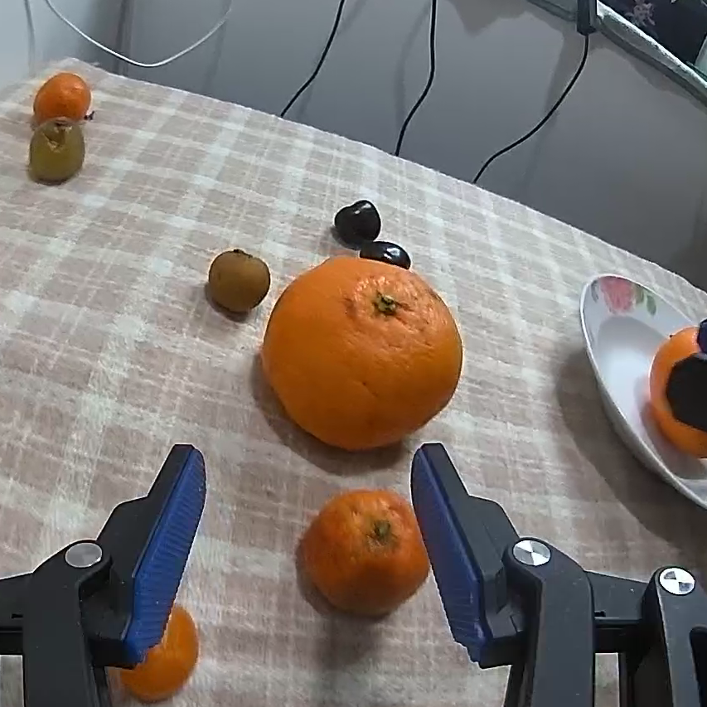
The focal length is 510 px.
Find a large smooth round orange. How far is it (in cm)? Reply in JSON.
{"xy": [360, 348], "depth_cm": 16.2}
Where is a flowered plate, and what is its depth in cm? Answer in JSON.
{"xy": [627, 322], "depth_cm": 29.7}
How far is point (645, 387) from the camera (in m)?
0.277
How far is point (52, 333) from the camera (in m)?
0.181
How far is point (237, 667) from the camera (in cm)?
12.5
